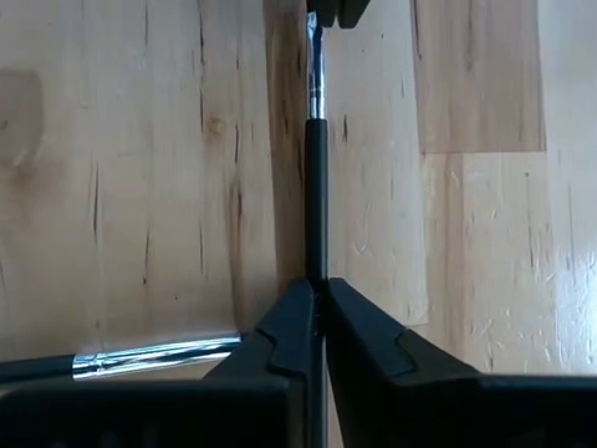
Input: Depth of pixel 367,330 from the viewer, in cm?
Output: 7.5 centimetres
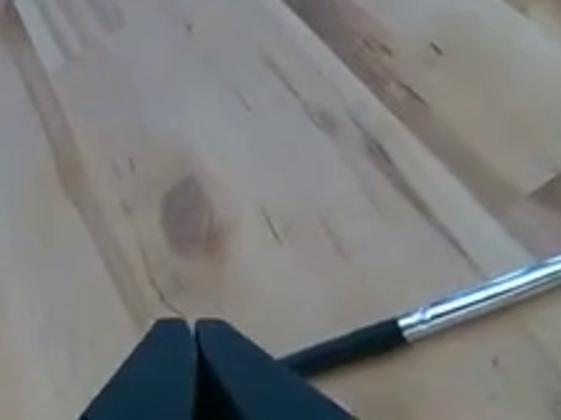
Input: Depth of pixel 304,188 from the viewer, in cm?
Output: 23.6 centimetres
